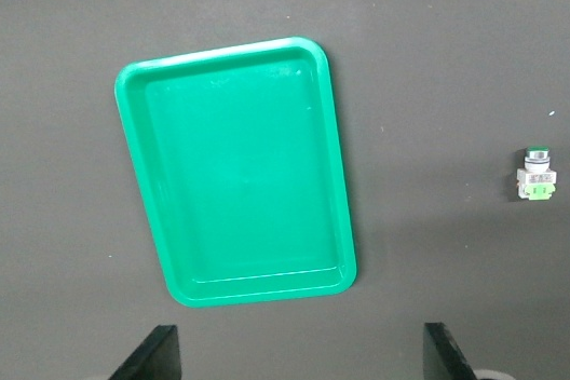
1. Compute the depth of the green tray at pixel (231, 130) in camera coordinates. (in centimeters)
54.0 cm
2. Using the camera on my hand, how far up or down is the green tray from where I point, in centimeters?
11.1 cm up
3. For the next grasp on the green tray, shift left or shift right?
Left
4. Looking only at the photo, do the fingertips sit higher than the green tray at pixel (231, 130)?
No
